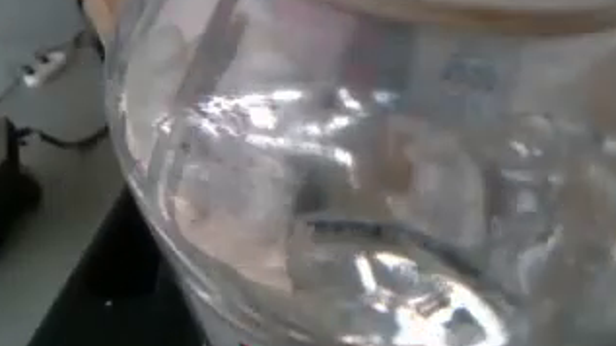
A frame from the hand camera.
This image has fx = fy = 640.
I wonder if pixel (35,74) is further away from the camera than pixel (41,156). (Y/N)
Y
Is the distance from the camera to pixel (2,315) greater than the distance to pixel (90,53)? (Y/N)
N
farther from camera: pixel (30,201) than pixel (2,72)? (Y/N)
N
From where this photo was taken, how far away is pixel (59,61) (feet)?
7.6 ft from the camera.
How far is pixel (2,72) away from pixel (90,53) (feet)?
roughly 1.3 ft
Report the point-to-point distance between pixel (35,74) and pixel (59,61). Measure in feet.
My estimate is 0.3 ft.
